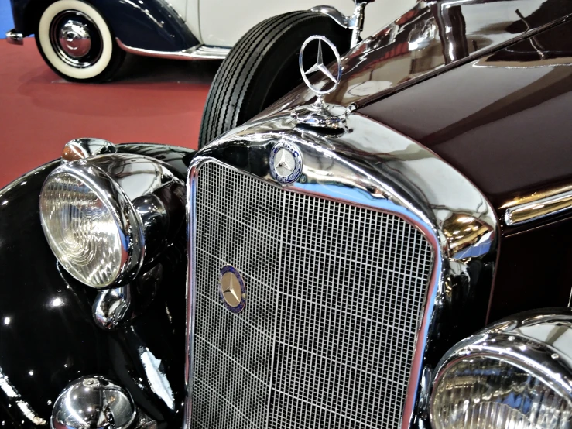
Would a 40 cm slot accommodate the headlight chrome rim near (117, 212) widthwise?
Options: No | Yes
Yes

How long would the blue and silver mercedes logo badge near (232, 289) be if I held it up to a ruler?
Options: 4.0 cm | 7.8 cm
7.8 cm

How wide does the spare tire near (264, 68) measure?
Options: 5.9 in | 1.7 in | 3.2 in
5.9 in

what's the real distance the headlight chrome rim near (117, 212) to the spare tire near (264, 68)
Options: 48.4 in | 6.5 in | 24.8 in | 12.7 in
24.8 in

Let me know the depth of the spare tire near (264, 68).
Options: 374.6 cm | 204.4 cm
204.4 cm

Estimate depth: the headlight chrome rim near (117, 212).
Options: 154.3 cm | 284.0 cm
154.3 cm

